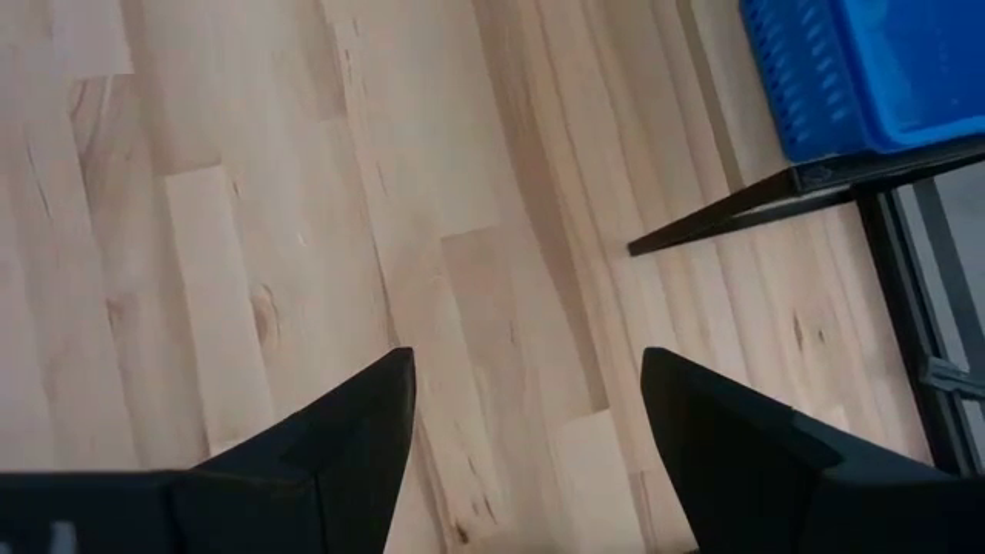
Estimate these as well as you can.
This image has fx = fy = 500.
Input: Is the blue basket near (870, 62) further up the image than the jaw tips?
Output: yes
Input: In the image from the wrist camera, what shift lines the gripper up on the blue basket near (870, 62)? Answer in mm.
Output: right: 126 mm, up: 67 mm
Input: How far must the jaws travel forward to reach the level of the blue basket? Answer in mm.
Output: roughly 99 mm
